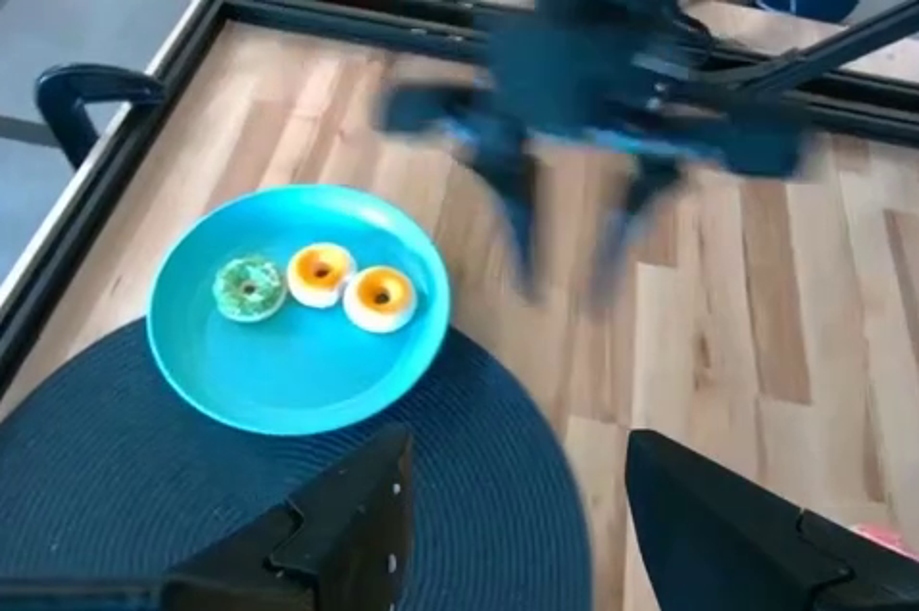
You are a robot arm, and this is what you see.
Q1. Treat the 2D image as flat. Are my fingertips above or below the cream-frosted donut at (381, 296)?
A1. Below.

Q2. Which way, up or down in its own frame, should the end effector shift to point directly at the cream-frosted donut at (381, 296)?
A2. Down.

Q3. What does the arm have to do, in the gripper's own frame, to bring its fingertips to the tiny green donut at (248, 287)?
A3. 17.2 cm to the left, then 5.0 cm down, then 32.9 cm forward.

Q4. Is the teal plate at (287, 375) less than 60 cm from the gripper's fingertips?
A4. Yes.

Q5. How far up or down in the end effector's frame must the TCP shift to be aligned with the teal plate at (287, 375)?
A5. 10.5 cm down.

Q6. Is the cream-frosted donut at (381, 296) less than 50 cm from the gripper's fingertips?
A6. Yes.

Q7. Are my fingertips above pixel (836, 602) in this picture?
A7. Yes.

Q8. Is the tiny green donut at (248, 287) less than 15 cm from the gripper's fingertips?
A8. No.

